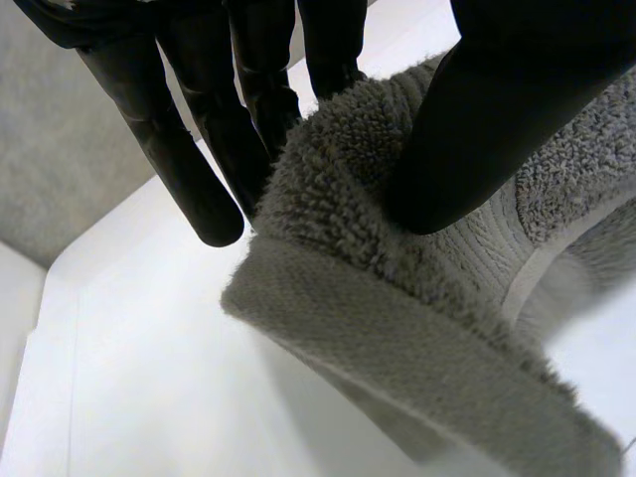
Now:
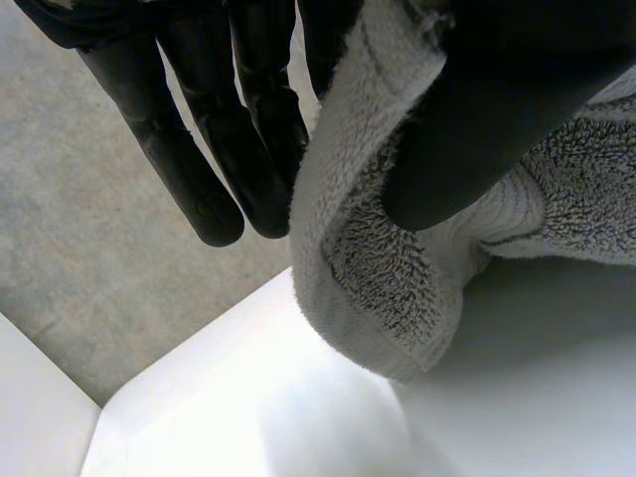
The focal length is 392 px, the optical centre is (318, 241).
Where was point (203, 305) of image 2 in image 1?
[137, 162]
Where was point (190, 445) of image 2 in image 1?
[137, 291]
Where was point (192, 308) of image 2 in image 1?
[125, 165]
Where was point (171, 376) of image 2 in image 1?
[113, 234]
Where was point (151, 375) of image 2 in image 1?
[93, 235]
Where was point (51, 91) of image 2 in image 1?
out of view
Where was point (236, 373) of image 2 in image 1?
[177, 223]
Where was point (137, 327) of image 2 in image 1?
[67, 188]
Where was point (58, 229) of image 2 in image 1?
out of view
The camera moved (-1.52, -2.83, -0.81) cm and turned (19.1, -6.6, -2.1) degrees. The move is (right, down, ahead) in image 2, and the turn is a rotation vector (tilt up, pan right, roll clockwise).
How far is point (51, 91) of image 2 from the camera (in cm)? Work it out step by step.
Match in image 1: out of view, so can't triangulate
Depth: about 49.7 cm
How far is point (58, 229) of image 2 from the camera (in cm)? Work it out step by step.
Match in image 1: out of view, so can't triangulate
Depth: about 52.9 cm
